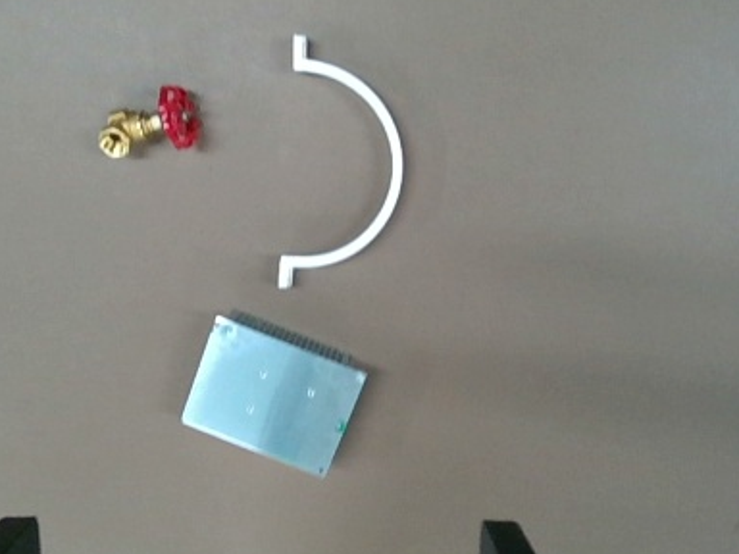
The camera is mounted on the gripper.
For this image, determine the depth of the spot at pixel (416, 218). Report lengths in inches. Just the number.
24.2
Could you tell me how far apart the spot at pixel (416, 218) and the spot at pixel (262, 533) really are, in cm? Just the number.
31.7
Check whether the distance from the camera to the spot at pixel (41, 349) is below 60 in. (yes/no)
yes
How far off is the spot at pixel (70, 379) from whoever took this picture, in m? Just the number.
0.649
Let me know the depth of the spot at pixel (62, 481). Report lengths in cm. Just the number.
66.7
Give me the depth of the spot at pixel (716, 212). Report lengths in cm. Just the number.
60.7
